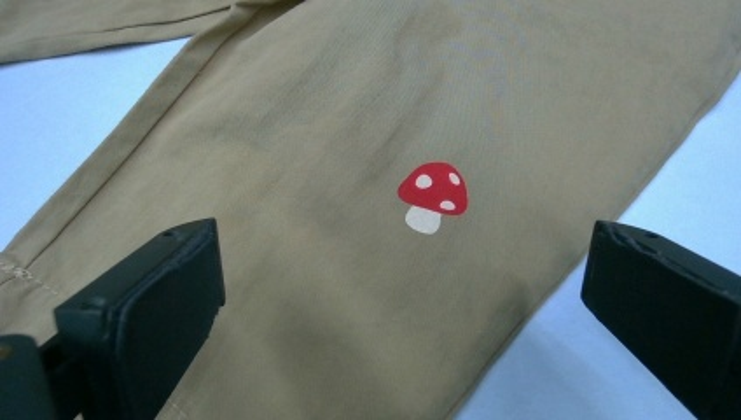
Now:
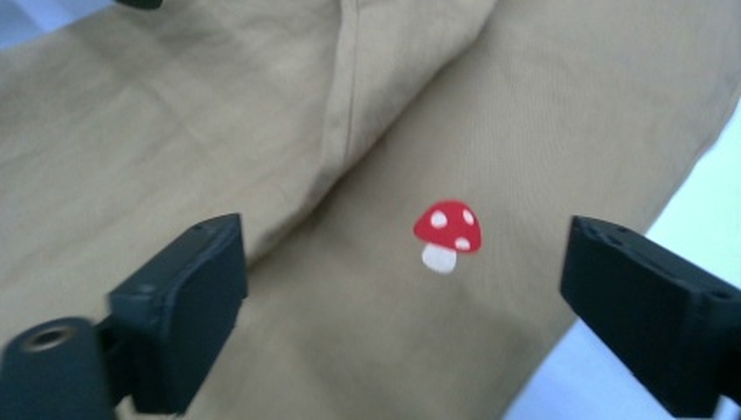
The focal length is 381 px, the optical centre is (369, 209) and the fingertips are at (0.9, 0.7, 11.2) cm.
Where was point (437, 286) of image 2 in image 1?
[421, 247]
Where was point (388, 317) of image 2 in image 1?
[369, 278]
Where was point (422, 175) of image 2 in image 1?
[407, 138]
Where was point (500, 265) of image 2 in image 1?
[487, 226]
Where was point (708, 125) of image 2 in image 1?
[710, 85]
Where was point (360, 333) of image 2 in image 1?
[340, 293]
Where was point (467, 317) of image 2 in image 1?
[451, 277]
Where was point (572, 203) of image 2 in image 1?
[563, 165]
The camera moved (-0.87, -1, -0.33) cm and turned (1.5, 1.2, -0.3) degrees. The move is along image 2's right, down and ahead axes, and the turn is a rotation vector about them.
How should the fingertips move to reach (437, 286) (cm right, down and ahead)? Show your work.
In image 1: (421, 247)
Lens distortion: small
With the camera's turn undone = (421, 247) rotated by (-1.5, -1.2, 0.3) degrees = (413, 257)
Shift in y = 257 − 286 = -29 px
Pixels from centre = 257 − 209 = 48 px
Depth = (focal length × move down − pixels from centre × move ahead) ÷ shift = (381 × (-1) − 48 × (-0.33)) ÷ (-29) = (-381 − (-15.84)) ÷ (-29) = -365.16 ÷ (-29) = 12.6 cm
Right of the camera = (x − centre x) × depth ÷ focal length = (437 − 369) × 12.6 ÷ 381 = 2.2 cm
Down from the camera = (y − centre y) × depth ÷ focal length = (286 − 209) × 12.6 ÷ 381 = 2.5 cm
Offset = (right, down, depth) − fingertips = (2.2, 2.5, 12.6) − (0.9, 0.7, 11.2) = (1.3, 1.8, 1.4) cm
Is that point where the fingertips would close? no
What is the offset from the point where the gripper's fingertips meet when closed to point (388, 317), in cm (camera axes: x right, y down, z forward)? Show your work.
In image 1: (369, 278)
Lens distortion: small
With the camera's turn undone = (369, 278) rotated by (-1.5, -1.2, 0.3) degrees = (361, 288)
Shift in y = 288 − 317 = -29 px
Pixels from centre = 288 − 209 = 79 px
Depth = (focal length × move down − pixels from centre × move ahead) ÷ shift = (381 × (-1) − 79 × (-0.33)) ÷ (-29) = (-381 − (-26.07)) ÷ (-29) = -354.93 ÷ (-29) = 12.2 cm
Right of the camera = (x − centre x) × depth ÷ focal length = (388 − 369) × 12.2 ÷ 381 = 0.6 cm
Down from the camera = (y − centre y) × depth ÷ focal length = (317 − 209) × 12.2 ÷ 381 = 3.5 cm
Offset = (right, down, depth) − fingertips = (0.6, 3.5, 12.2) − (0.9, 0.7, 11.2) = (-0.3, 2.8, 1.0) cm
Is that point where the fingertips would close? no
